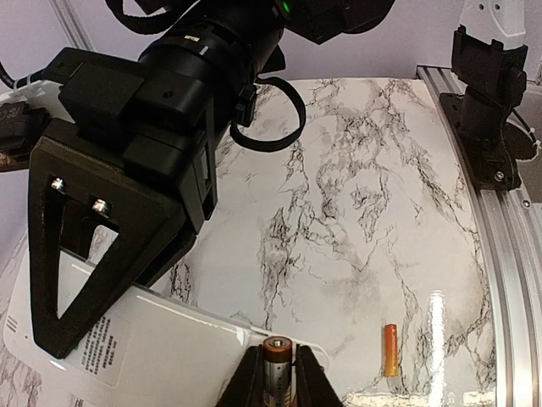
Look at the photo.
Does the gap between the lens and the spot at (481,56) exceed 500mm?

Nope.

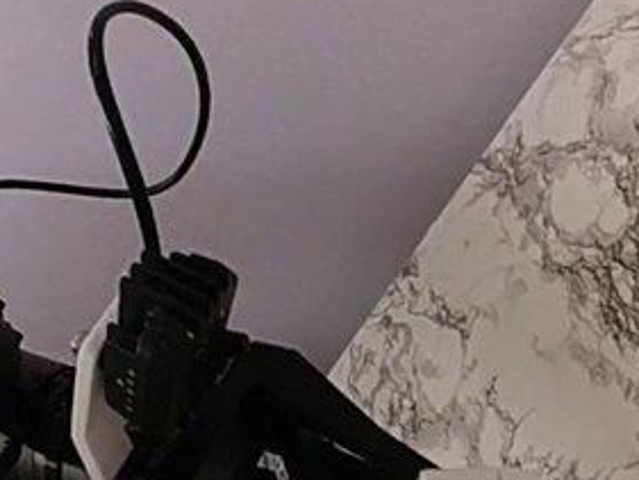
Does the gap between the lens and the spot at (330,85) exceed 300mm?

Yep.

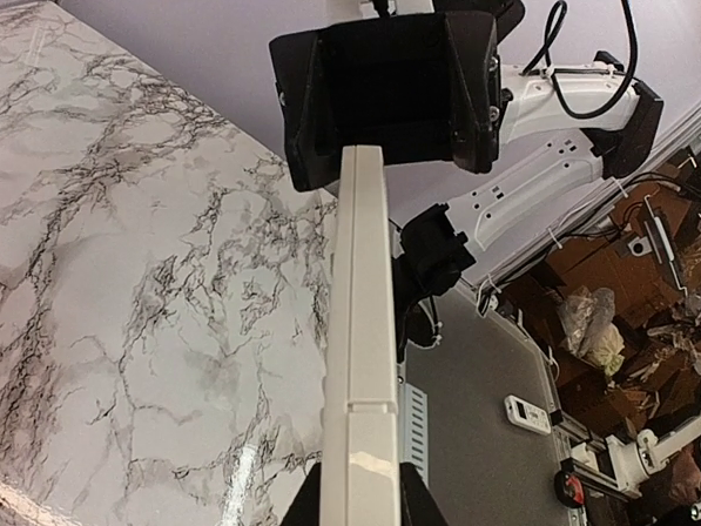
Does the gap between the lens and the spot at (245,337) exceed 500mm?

Nope.

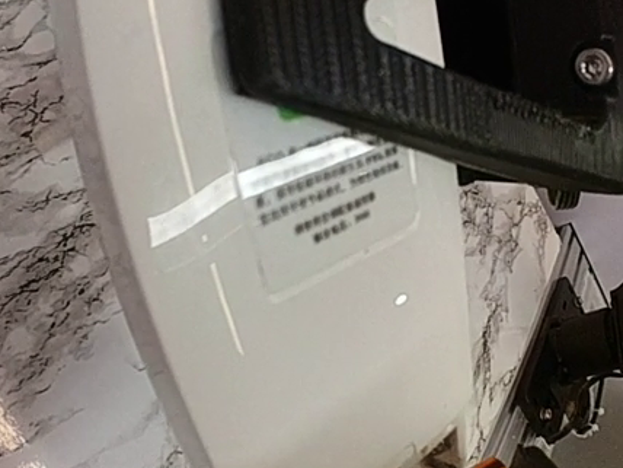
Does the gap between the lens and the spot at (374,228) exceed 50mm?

Yep.

